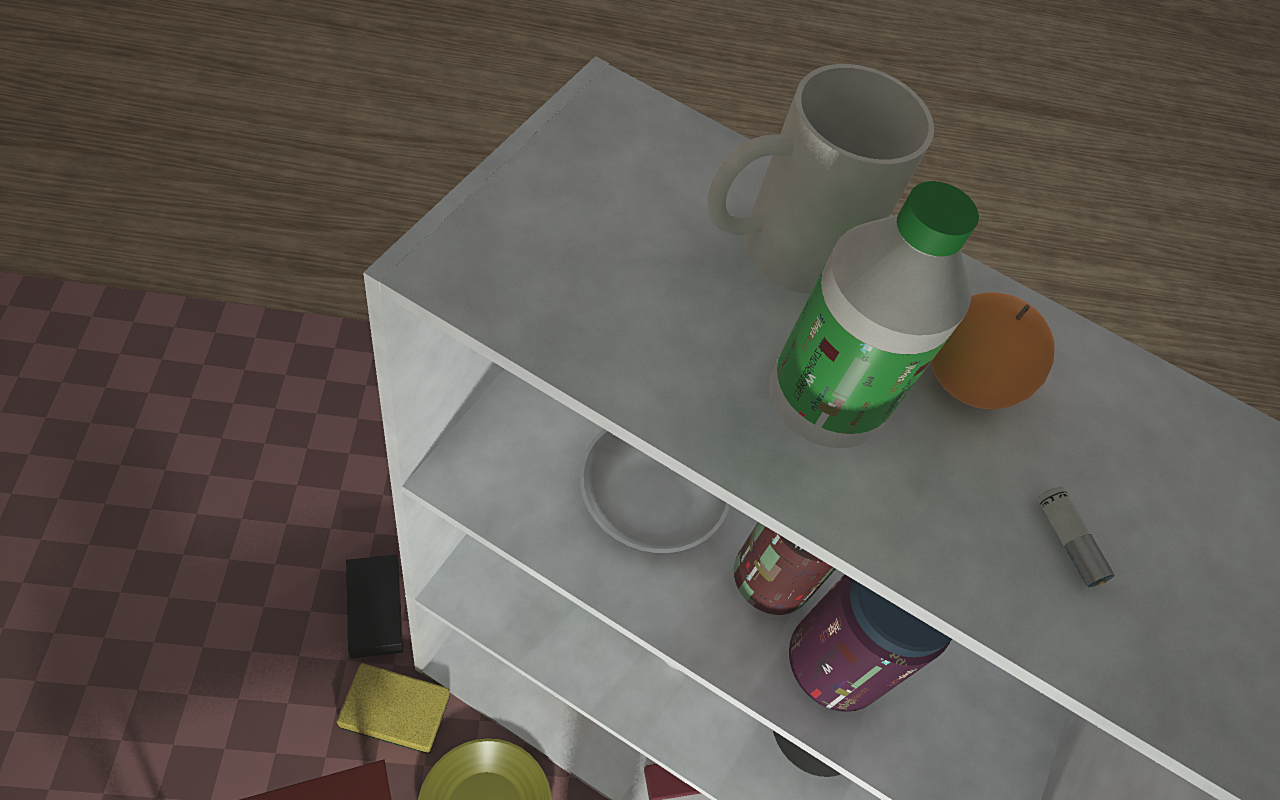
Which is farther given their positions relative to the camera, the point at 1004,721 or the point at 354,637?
the point at 354,637

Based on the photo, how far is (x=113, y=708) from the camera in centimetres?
103.8

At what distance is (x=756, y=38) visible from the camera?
3.11 metres

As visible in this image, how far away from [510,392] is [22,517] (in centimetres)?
75.3

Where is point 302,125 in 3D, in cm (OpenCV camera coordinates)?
(-92.5, -75.2, 258.1)

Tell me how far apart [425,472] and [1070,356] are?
45.0 centimetres

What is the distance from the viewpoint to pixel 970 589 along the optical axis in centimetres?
45.9

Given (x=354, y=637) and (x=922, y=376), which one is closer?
(x=922, y=376)

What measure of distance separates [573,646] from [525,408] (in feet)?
0.90

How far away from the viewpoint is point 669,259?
1.773 ft

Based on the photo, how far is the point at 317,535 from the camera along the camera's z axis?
3.869 feet

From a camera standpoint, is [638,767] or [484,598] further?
[638,767]

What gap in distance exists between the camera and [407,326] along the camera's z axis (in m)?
0.56

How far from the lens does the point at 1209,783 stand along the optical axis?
42.9 centimetres

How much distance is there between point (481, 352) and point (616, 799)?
74.2 centimetres

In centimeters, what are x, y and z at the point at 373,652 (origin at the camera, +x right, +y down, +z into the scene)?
(-31.2, 29.5, 110.1)

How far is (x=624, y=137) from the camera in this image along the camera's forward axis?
0.59 metres
